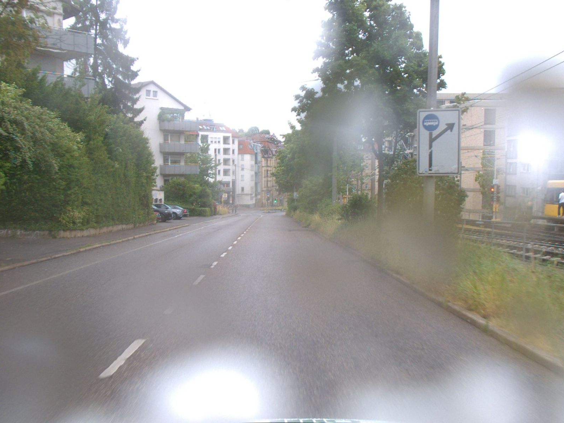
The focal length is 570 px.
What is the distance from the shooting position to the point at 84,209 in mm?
25283

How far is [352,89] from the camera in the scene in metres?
20.2

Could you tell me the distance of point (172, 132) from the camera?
256ft

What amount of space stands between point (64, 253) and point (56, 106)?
10.7 metres

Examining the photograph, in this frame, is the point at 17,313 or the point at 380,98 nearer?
the point at 17,313

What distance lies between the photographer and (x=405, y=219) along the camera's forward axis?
49.1ft

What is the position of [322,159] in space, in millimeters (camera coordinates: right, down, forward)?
(2830, -3483, 39684)

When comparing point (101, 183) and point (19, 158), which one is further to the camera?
point (101, 183)

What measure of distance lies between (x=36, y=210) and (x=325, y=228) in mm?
14816

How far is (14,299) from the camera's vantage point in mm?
9446

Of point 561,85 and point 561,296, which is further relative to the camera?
point 561,85

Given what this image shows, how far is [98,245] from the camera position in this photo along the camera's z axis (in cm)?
2084

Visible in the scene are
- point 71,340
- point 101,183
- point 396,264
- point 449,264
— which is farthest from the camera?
point 101,183

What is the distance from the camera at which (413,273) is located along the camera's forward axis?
446 inches

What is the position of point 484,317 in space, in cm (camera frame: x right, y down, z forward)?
(276, 137, 771)

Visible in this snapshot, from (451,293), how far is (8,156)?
18488 millimetres

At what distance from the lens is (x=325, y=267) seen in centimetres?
1433

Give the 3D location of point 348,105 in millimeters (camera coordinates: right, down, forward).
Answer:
(2111, -3196, 17925)

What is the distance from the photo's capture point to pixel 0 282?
37.9 ft

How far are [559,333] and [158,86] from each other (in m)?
74.4

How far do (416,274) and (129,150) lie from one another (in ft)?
82.3

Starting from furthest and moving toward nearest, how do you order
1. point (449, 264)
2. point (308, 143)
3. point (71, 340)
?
point (308, 143)
point (449, 264)
point (71, 340)

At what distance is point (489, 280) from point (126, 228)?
27373mm
